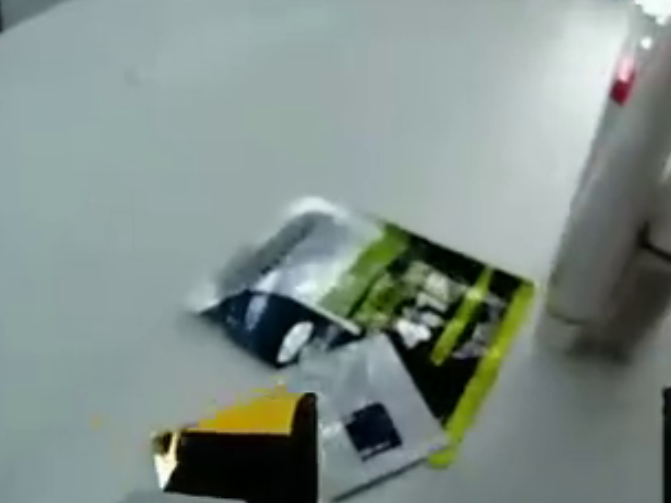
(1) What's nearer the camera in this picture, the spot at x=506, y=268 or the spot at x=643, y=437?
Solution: the spot at x=643, y=437
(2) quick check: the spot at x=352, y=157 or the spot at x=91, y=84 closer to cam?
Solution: the spot at x=352, y=157
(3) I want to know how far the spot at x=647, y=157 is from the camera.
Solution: around 4.8 inches
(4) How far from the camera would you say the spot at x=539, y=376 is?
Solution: around 8.3 inches
